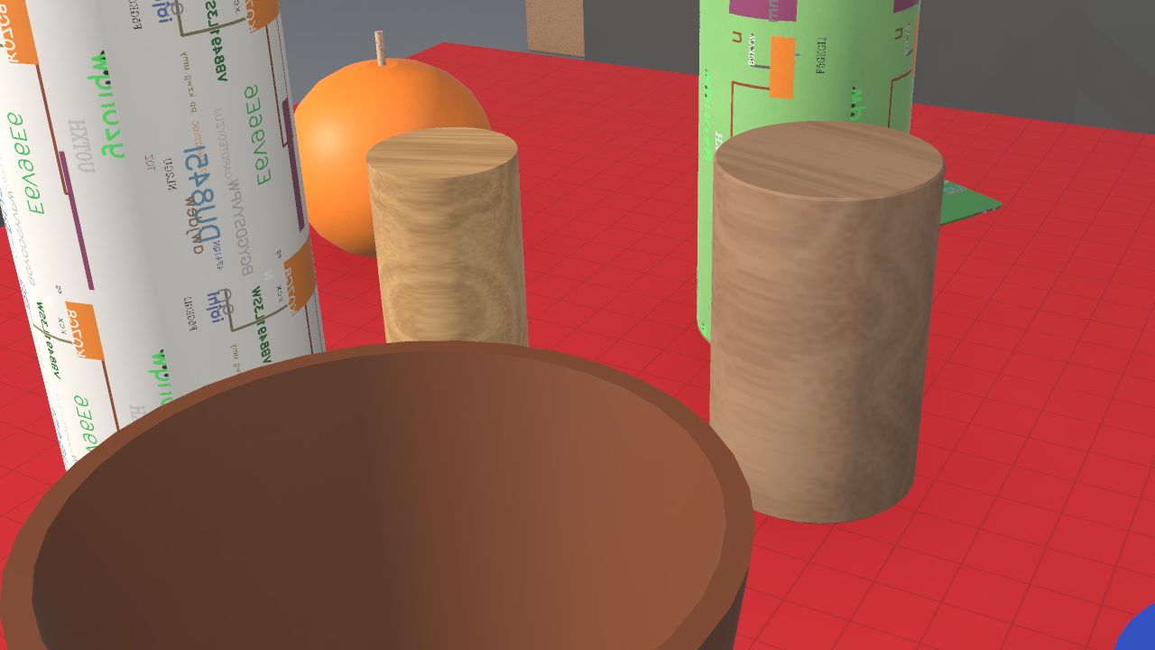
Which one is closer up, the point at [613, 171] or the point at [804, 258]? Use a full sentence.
Of the point at [613, 171] and the point at [804, 258], the lower depth value goes to the point at [804, 258].

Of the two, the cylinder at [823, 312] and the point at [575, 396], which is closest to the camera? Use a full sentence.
Between the cylinder at [823, 312] and the point at [575, 396], the lens is nearest to the point at [575, 396].

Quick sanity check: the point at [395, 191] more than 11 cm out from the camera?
yes

